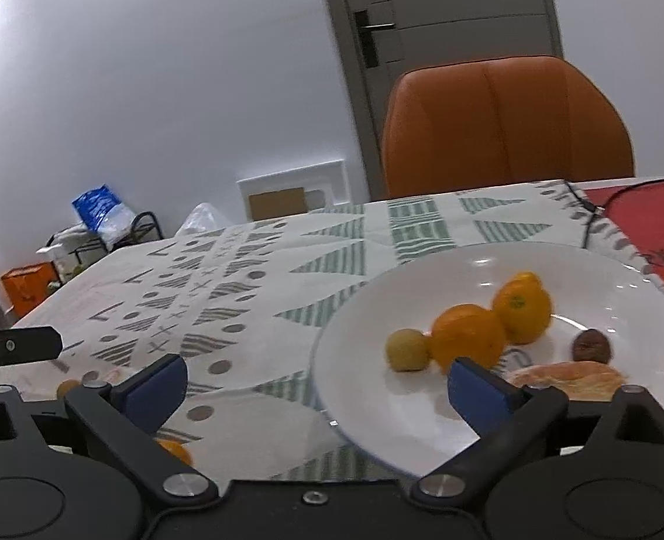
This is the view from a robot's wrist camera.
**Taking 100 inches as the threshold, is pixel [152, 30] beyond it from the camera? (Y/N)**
N.

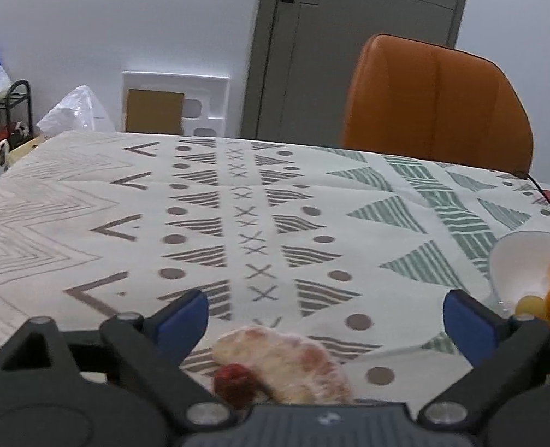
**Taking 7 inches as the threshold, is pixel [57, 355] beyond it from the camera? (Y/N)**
N.

